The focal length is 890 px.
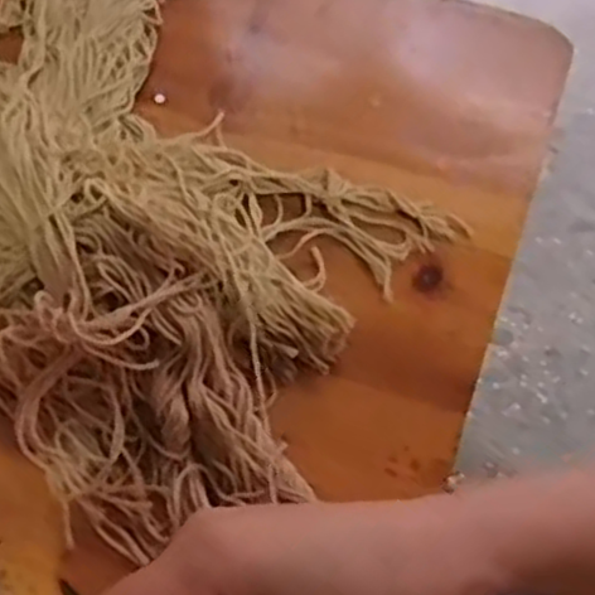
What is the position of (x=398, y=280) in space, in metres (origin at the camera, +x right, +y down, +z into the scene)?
(0.050, -0.008, 0.441)

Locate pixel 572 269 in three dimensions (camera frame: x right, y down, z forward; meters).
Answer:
(0.374, -0.039, 1.218)

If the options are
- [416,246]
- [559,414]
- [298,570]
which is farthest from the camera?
[559,414]

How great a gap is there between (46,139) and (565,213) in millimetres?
959

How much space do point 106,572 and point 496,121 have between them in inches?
11.86

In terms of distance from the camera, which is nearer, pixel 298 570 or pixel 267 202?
pixel 298 570

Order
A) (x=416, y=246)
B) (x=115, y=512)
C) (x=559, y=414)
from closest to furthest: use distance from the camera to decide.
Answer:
(x=115, y=512) → (x=416, y=246) → (x=559, y=414)

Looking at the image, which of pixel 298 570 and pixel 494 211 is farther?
pixel 494 211

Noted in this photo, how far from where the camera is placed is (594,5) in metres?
1.440

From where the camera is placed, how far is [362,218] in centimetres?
45.3

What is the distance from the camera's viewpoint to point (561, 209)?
1245 mm

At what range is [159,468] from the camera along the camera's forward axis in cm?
39.1

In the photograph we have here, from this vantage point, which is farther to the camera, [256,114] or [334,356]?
[256,114]

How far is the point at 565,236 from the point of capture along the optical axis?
1.227 m

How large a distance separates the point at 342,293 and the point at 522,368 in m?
0.787

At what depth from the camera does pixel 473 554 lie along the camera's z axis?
27.2cm

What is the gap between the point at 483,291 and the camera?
17.30 inches

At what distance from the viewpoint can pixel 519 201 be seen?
1.503ft

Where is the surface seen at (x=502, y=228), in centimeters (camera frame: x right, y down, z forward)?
(10.4, -3.5, 45.3)

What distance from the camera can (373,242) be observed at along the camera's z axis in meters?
0.444

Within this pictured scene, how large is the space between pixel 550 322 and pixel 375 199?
80.2 cm

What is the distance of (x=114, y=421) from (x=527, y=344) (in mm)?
882

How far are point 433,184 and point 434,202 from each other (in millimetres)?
14
